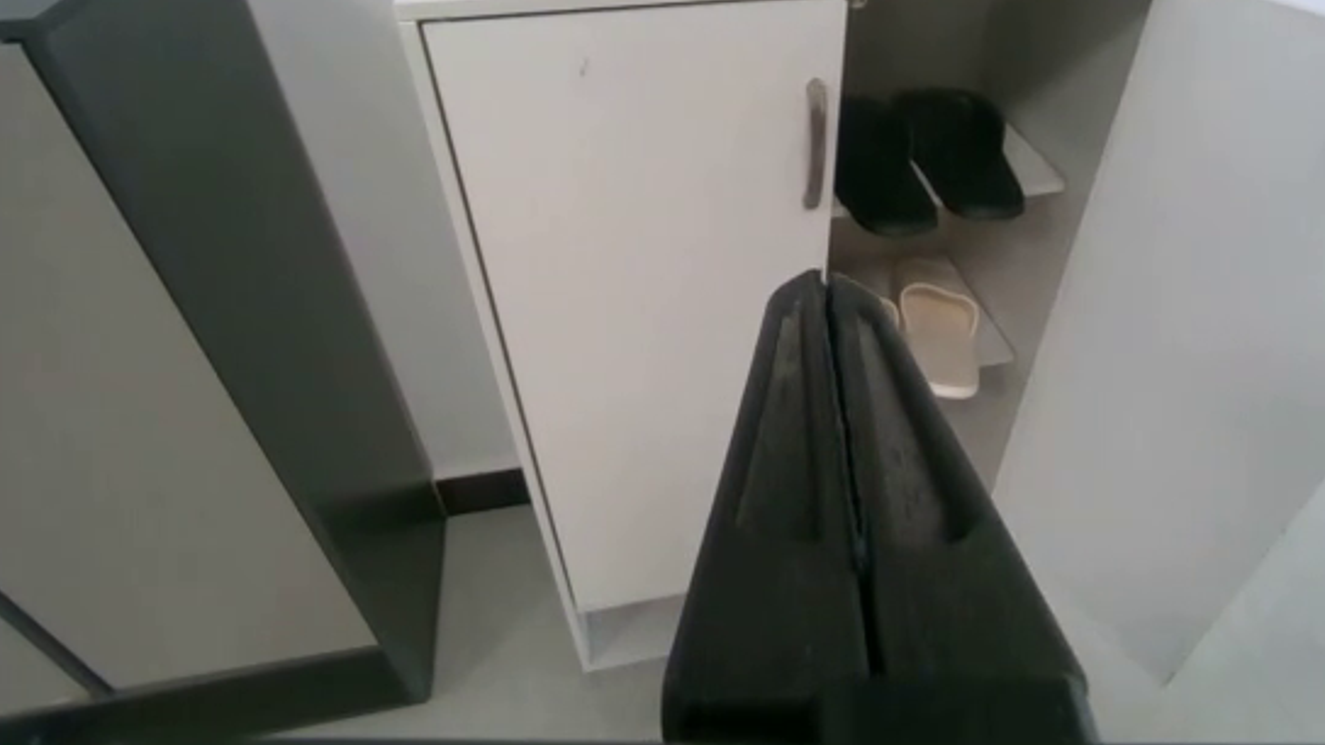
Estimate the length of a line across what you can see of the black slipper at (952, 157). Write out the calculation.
Actual span ≈ 7.7 cm
Edge pixels: (919, 169), (1001, 140)
Span in pixels = √((1001 − 919)² + (169 − 140)²) = 87 px
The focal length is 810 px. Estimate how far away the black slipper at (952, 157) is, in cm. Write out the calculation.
Depth = focal length × actual span ÷ span in pixels = 810 × 7.7 ÷ 87 = 71.7 cm
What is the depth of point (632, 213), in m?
0.52
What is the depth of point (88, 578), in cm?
63.6
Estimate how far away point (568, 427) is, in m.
0.63
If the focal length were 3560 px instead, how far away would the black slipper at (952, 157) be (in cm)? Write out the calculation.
Depth = focal length × actual span ÷ span in pixels = 3560 × 7.7 ÷ 87 = 315.1 cm
